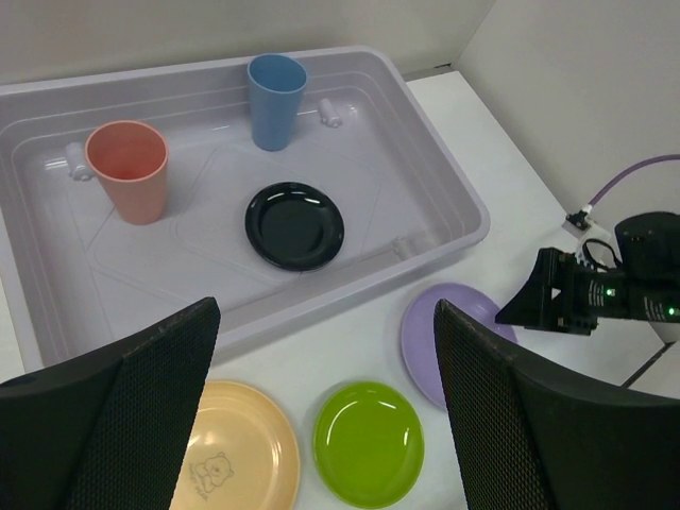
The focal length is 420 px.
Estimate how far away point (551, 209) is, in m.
0.83
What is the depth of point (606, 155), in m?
0.76
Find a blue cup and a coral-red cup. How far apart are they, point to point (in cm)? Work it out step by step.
Blue cup: pixel (277, 79), depth ~ 63.4 cm
Coral-red cup: pixel (125, 151), depth ~ 52.6 cm
Offset across the image ~ 22.4 cm
Depth offset = 63.4 - 52.6 = 10.8 cm
Total distance = sqrt(offset across the image**2 + depth offset**2) = sqrt(22.4**2 + 10.8**2) = 24.9 cm
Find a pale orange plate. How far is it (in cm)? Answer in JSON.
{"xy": [241, 459], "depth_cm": 49.5}
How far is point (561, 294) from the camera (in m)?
0.52
